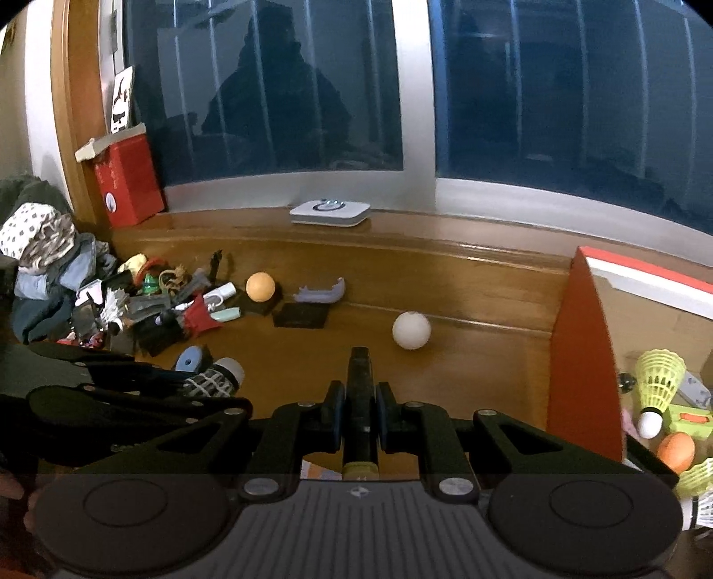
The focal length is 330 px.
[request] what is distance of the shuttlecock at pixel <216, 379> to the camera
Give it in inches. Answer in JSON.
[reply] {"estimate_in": 8.5}
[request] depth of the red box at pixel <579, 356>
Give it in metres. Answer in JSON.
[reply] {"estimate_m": 0.218}
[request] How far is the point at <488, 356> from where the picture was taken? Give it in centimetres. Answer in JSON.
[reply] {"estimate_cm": 33.5}
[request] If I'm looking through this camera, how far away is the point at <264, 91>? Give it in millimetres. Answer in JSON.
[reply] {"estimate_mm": 441}
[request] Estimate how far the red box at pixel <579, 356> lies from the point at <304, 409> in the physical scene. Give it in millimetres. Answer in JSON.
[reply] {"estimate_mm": 225}
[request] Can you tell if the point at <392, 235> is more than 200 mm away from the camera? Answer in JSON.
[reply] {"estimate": true}
